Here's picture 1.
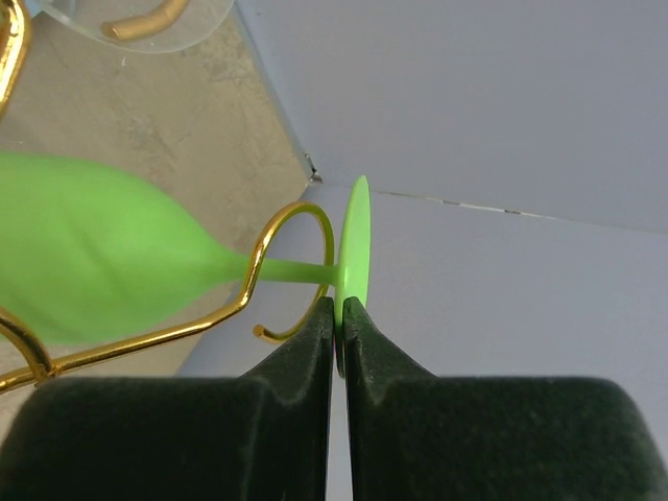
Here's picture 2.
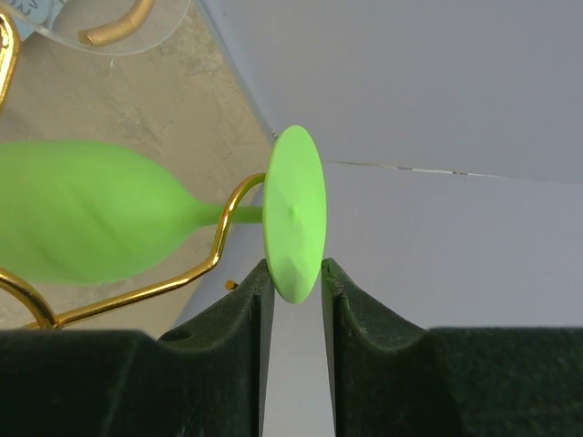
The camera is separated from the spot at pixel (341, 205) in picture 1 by 64.8 cm.
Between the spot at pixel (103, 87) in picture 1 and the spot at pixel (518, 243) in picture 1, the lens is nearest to the spot at pixel (103, 87) in picture 1.
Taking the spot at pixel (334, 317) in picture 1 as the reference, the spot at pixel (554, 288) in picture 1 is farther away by 34.3 cm.
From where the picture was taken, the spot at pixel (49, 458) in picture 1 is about 3.1 cm away.
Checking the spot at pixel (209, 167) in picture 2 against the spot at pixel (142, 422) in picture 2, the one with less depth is the spot at pixel (142, 422) in picture 2.
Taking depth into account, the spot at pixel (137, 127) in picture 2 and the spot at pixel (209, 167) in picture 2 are 12.4 cm apart.
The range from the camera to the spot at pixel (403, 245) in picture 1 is 56.6 cm.
